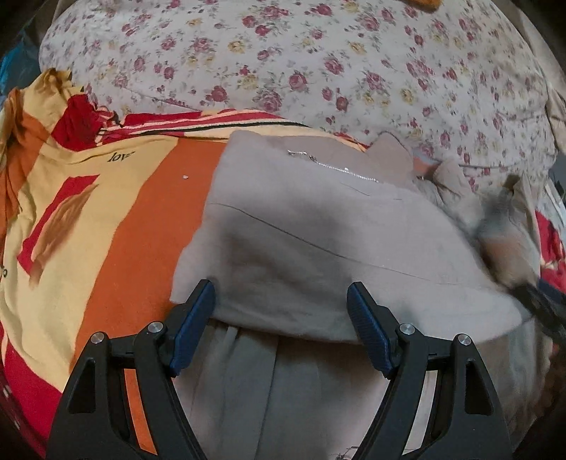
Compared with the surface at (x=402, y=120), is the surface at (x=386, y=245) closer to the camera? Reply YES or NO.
YES
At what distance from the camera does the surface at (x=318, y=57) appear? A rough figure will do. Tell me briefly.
Roughly 227 mm from the viewpoint.
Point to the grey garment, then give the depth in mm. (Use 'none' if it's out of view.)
(x=318, y=241), 151 mm
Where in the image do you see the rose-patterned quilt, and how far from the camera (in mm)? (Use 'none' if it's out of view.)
(x=283, y=60), 231 mm
